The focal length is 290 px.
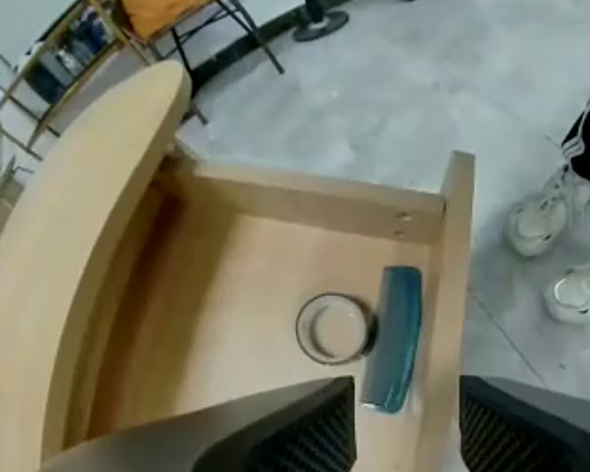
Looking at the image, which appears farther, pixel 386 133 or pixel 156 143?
pixel 386 133

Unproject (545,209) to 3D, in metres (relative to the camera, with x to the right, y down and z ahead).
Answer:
(0.415, -0.049, 0.361)

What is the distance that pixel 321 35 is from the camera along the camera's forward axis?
4.033 feet

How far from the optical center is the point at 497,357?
376 mm

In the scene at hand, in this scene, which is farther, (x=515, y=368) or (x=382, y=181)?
(x=382, y=181)

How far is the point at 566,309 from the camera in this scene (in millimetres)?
305

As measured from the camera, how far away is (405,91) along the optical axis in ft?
2.57

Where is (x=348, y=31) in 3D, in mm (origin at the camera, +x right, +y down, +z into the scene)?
(176, -935, 1155)

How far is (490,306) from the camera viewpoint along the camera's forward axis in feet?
1.37

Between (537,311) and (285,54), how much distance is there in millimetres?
1448

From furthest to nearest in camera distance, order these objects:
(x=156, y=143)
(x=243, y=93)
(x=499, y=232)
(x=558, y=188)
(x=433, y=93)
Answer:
(x=243, y=93)
(x=433, y=93)
(x=499, y=232)
(x=558, y=188)
(x=156, y=143)

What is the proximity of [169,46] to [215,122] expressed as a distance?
570 millimetres

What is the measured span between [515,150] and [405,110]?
34.1 centimetres

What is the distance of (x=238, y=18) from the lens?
51.44 inches

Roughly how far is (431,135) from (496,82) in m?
0.29

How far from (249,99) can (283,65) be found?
22.9 cm

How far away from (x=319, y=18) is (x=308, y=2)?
3.79 inches

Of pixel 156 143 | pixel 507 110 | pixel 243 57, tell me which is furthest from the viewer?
pixel 243 57

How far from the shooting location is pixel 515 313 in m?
0.39

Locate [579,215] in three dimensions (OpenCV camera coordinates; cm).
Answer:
(51.4, -4.3, 35.6)

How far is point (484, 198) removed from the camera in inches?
20.10

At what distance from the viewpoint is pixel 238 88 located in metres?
1.32

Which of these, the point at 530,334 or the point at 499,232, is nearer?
the point at 530,334
